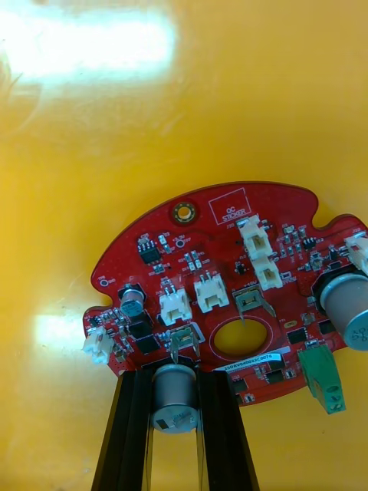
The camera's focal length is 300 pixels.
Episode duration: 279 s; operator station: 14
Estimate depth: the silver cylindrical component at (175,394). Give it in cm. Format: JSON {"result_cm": 9}
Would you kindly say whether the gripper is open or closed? Closed around an object
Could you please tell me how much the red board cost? I'm sorry, but I can't tell the board's price from a photo.
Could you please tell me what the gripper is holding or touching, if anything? The gripper's dark fingers appear to be gripping a silver cylindrical component at the edge of the red circuit board.
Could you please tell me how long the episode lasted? The episode lasted 279 s.
